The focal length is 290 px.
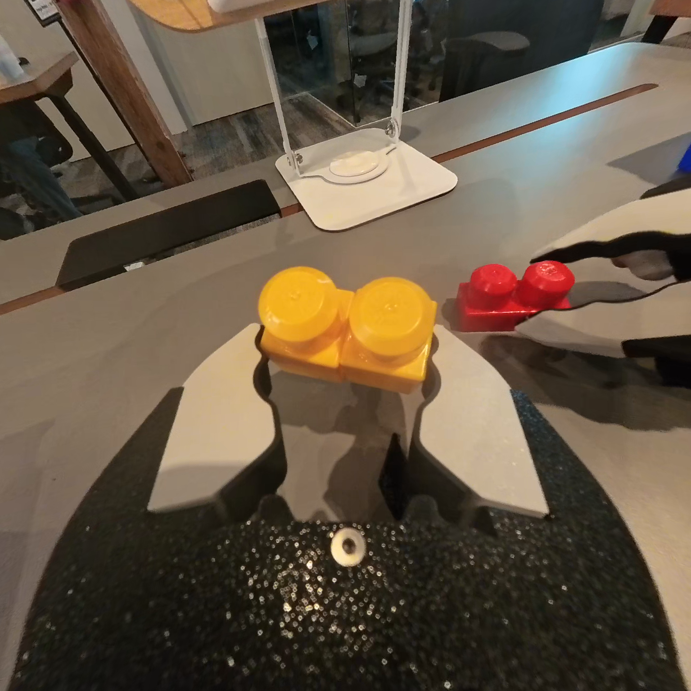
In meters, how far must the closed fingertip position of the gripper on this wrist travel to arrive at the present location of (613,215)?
0.16

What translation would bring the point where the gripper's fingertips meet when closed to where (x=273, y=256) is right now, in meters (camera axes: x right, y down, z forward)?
(-0.073, -0.080, 0.145)

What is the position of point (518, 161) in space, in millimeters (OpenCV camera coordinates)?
(197, -209, 330)

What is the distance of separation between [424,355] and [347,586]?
7.2 centimetres

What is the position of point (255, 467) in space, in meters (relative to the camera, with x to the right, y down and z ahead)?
(-0.021, 0.028, 0.067)

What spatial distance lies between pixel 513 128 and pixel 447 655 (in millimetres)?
515

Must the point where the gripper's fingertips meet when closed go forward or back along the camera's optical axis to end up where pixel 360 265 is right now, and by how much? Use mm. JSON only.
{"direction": "forward", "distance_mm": 119}

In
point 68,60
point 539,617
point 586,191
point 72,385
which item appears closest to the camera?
point 539,617

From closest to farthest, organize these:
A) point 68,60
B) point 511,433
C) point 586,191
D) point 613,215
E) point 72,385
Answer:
point 511,433, point 613,215, point 72,385, point 586,191, point 68,60

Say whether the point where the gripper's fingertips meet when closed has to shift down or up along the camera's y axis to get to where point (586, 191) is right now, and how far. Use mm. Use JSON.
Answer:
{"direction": "up", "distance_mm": 140}

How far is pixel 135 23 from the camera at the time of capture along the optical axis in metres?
2.27

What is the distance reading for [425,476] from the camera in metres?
0.07

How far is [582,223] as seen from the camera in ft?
0.83

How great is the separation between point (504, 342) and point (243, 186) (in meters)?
0.38

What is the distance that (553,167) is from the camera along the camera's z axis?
31.1 cm

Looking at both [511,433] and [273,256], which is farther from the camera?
[273,256]

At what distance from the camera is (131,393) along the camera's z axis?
21.4 centimetres

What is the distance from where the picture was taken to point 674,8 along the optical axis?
45.2 centimetres

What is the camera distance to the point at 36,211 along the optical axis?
66.37 inches

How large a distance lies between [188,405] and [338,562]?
0.06m

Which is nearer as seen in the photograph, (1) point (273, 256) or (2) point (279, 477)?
(2) point (279, 477)

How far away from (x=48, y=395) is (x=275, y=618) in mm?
285

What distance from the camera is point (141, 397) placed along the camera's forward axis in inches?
8.29

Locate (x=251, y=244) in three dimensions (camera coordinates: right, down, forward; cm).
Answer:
(-9.9, -10.6, 30.6)

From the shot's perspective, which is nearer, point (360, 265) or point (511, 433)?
point (511, 433)

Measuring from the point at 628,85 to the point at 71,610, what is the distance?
0.70 m

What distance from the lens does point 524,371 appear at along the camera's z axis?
18.3 cm
